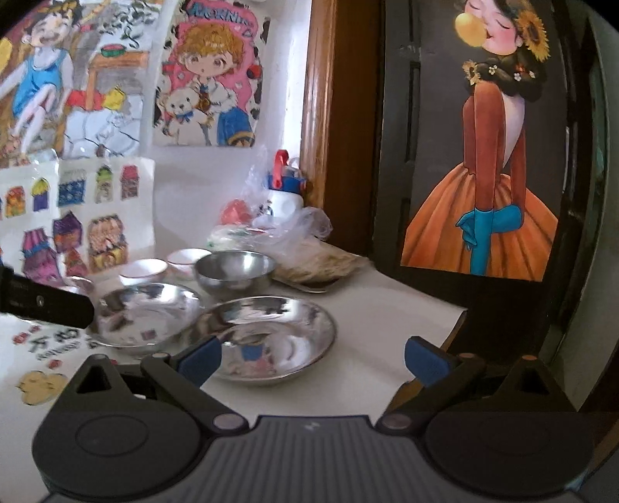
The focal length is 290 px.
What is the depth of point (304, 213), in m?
0.55
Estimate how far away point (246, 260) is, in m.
0.46
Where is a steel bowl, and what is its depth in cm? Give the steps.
Position in the image: (228, 271)
Endpoints: (196, 279), (274, 269)
Span in the image = sqrt((274 - 196)^2 + (279 - 269)^2) = 79 px
Real span: about 11.6 cm
Depth = focal length * real span / span in the image = 290 * 11.6 / 79 = 42.6 cm
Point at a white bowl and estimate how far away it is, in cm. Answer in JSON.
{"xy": [181, 260], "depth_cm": 49.8}
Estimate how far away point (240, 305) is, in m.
0.35
